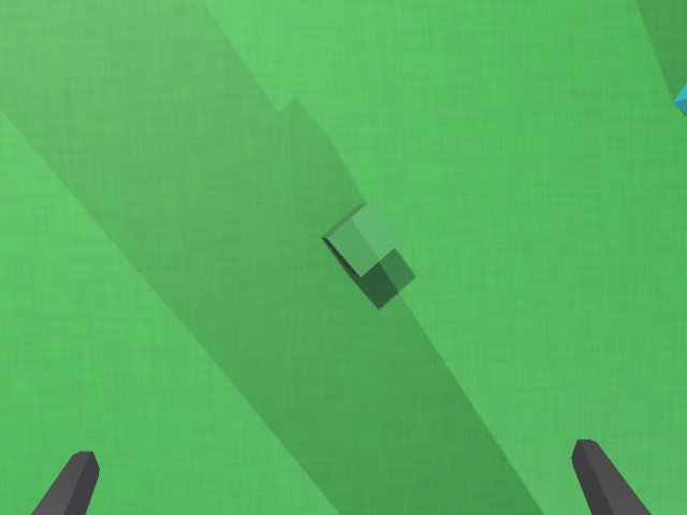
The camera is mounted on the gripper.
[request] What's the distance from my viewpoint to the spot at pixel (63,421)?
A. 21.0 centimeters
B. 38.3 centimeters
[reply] A
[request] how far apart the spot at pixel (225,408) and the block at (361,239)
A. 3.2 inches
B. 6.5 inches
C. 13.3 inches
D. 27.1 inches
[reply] A
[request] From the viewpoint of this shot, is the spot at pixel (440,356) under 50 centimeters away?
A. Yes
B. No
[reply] A
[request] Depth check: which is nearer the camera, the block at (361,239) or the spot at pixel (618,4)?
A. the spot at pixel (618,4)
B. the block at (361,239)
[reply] B
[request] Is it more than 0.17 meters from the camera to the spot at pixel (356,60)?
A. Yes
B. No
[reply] A
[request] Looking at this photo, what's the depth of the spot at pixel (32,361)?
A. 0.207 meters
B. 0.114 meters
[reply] A
